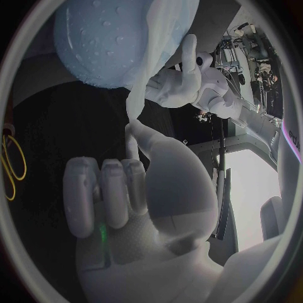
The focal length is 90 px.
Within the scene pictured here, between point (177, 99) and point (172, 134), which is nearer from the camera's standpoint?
point (177, 99)

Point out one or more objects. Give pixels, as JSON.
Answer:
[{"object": "mask", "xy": [131, 113]}, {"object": "pale blue balloon", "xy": [101, 38]}, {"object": "yellow-handled scissors", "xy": [9, 158]}]

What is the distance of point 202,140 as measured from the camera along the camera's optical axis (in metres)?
2.373

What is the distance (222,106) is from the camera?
18.2 cm

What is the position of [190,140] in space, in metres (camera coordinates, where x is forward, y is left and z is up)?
(2.586, -1.343, 0.285)

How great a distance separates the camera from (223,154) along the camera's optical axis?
18.73 inches

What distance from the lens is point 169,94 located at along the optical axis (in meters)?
0.182

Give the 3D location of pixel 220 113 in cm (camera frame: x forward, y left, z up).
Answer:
(21.1, -23.1, 10.0)

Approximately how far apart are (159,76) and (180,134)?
269.3 centimetres

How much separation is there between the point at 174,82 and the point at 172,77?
0.043 ft

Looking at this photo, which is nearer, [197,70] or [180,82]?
[197,70]

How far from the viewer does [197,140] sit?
8.088 ft

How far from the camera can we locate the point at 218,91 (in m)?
0.158

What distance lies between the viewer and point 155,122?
1.559 metres

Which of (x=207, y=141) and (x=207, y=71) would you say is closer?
(x=207, y=71)

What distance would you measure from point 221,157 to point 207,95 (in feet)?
1.605

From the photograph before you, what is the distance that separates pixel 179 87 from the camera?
17.3cm

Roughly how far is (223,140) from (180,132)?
223.7 cm
